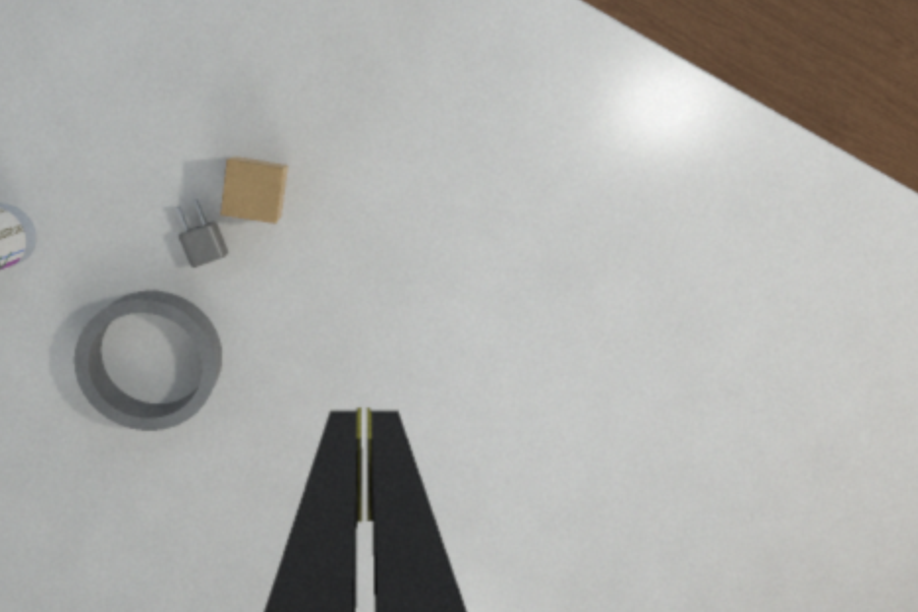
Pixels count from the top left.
Can you tell which is nearer the fingertips, the roll of tape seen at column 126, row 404 or the charger?
=> the charger
Can you tell which is nearer the fingertips, the block or pixel column 724, row 117?
=> the block
What is the vertical displacement of pixel column 166, row 38 from the gripper axis in the end effector's frame, in cm?
=> up by 12.8 centimetres
Should the TCP slide left or right to align with pixel column 166, row 38?
=> left
Along the tool's pointing axis, how far past the tip is pixel column 166, row 38, in cm?
=> ~30.9 centimetres
